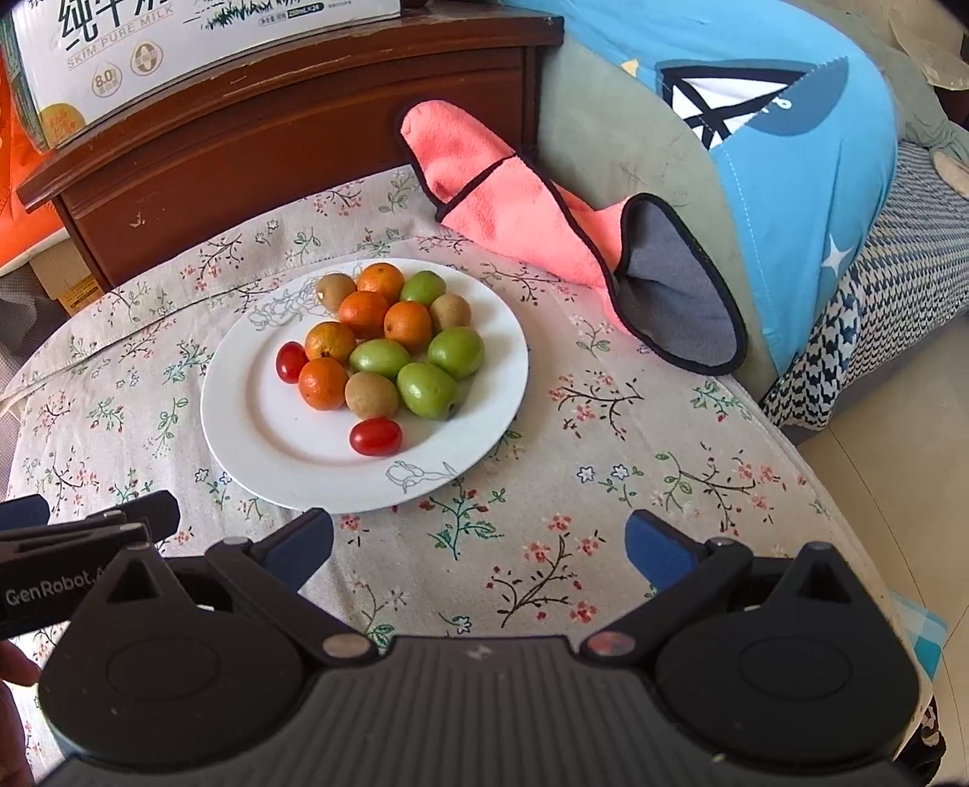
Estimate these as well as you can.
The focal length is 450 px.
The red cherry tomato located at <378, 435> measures 1.9 cm across.
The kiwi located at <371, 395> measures 2.8 cm across.
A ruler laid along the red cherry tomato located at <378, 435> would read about 2.7 cm.
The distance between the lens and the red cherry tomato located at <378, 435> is 22.5 cm.
